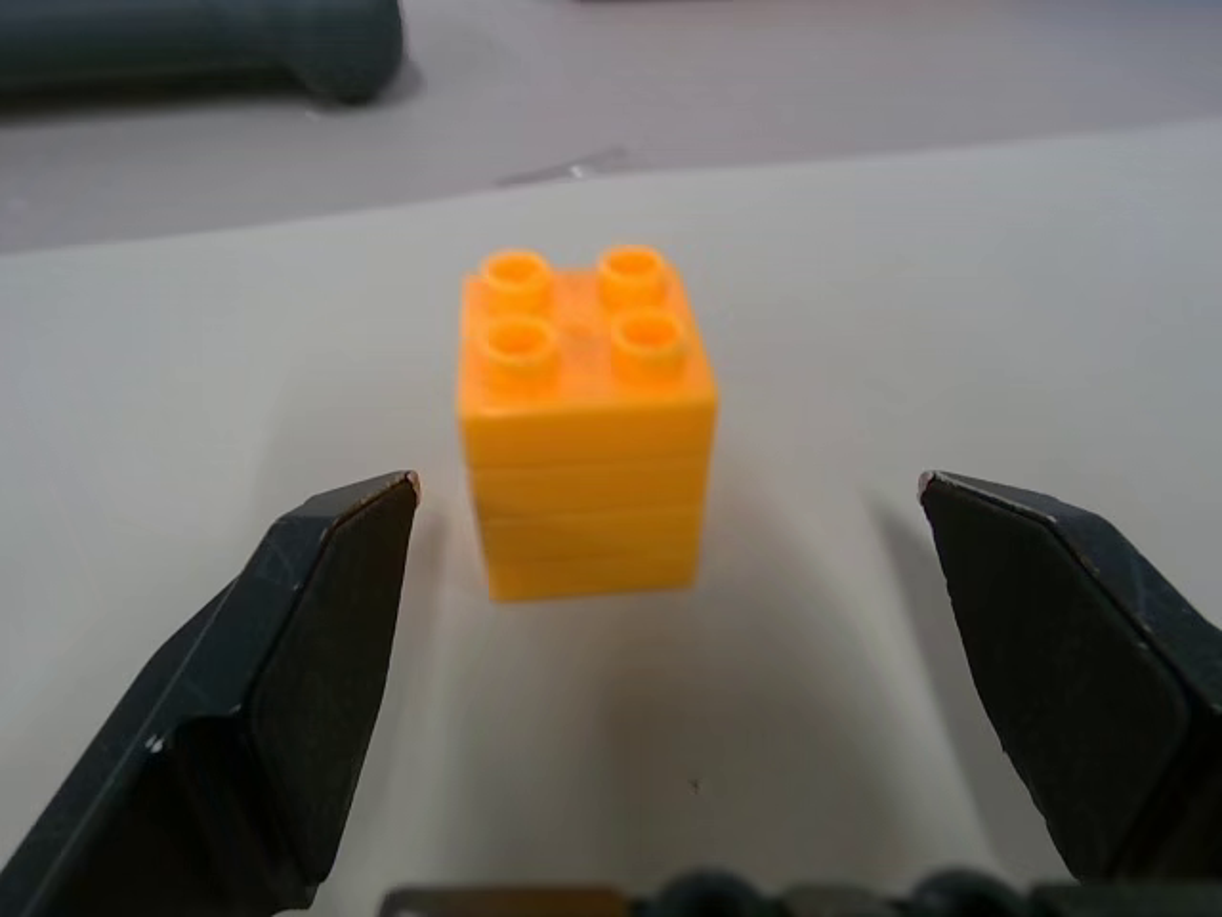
Edge to edge, the orange-yellow cube spans 0.031 meters.
Lengthwise, the orange-yellow cube comes in at around 0.048 meters.
